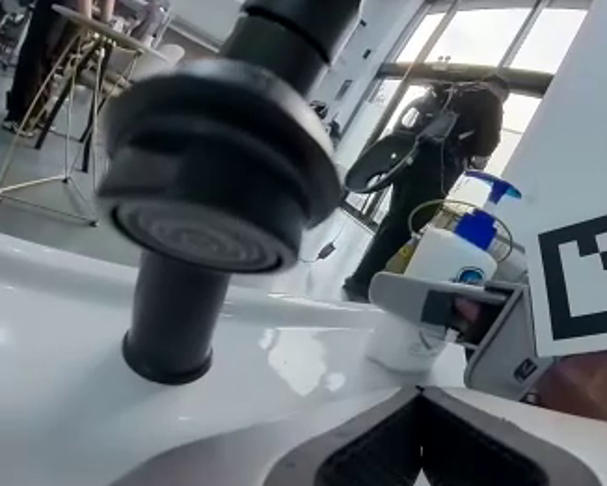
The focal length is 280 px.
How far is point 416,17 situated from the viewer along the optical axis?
4164 millimetres

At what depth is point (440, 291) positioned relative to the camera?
5.54 inches

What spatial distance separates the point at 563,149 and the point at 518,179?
483 millimetres

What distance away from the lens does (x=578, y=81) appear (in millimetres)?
1530

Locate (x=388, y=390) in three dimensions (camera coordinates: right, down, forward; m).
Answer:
(0.053, 0.104, 0.178)

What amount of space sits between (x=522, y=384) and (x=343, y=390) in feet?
0.365

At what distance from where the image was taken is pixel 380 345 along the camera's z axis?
200mm

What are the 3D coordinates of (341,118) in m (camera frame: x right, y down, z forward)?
(0.565, -2.201, 4.812)

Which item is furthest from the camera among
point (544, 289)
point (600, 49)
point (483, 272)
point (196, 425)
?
point (600, 49)

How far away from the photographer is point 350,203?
429.7cm

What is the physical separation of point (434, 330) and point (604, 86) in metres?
3.031

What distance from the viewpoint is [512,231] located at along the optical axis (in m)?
1.895

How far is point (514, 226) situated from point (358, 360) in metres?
2.403

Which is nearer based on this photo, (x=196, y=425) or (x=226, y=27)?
(x=196, y=425)

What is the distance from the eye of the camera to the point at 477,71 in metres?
2.756

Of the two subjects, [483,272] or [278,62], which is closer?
[278,62]

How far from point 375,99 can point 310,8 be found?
5138mm

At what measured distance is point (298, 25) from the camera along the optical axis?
0.090 meters

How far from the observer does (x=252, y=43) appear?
0.312ft

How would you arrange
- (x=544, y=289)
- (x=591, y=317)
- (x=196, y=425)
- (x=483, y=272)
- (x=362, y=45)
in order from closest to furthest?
(x=591, y=317), (x=544, y=289), (x=196, y=425), (x=483, y=272), (x=362, y=45)

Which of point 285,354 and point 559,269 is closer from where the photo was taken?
point 559,269

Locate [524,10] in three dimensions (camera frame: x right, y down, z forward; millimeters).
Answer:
(2619, -3333, 2385)

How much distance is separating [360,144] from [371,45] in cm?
205.4
